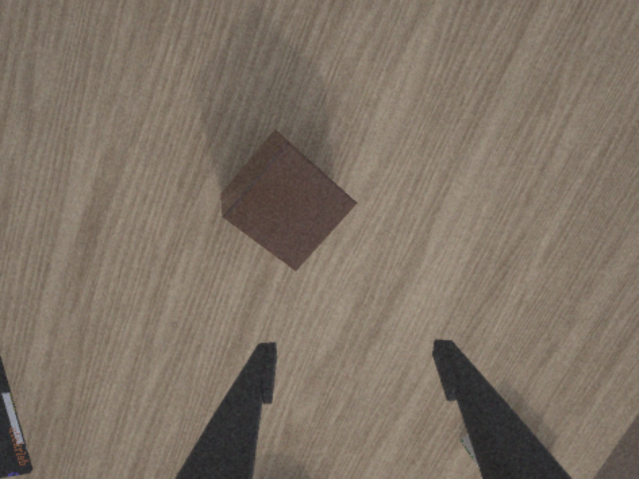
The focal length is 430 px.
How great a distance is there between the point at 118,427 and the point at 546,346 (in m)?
0.30

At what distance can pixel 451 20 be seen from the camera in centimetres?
22.2

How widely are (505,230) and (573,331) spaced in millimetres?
115

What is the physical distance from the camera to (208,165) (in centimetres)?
22.1

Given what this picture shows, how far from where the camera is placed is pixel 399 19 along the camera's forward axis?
0.22 m

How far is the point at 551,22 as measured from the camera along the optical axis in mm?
234

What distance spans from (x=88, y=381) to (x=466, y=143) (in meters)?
0.26

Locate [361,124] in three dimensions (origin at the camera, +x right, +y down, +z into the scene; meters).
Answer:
(0.023, -0.062, 0.231)

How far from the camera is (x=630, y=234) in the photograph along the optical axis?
0.30 meters

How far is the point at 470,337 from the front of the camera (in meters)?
0.30

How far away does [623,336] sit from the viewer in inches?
13.34

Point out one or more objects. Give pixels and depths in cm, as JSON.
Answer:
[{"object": "block", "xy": [284, 201], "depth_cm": 19.1}]

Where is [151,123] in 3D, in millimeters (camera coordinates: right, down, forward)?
(-81, -57, 208)

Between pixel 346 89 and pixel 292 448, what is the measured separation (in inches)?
9.52

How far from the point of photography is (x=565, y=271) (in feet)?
0.99
